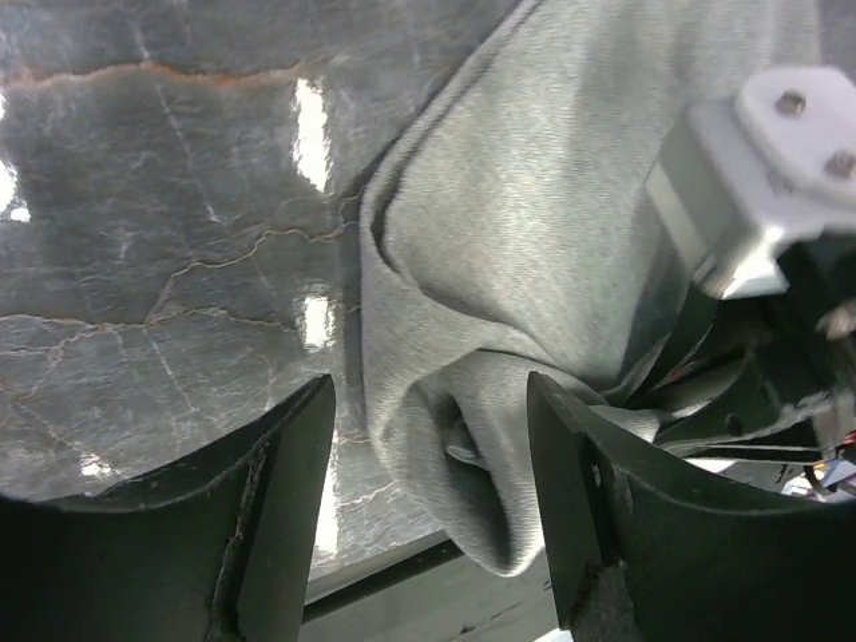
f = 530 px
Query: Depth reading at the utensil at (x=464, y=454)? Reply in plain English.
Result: Its depth is about 19.6 cm.
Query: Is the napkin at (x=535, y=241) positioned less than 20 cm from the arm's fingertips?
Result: yes
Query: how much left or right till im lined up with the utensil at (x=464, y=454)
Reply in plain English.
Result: For the utensil at (x=464, y=454): 1.3 cm right.
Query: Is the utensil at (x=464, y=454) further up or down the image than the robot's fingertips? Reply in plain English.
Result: In the image, the utensil at (x=464, y=454) appears further down.
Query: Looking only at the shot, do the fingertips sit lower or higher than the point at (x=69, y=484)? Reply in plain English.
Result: The fingertips are higher in the shot.
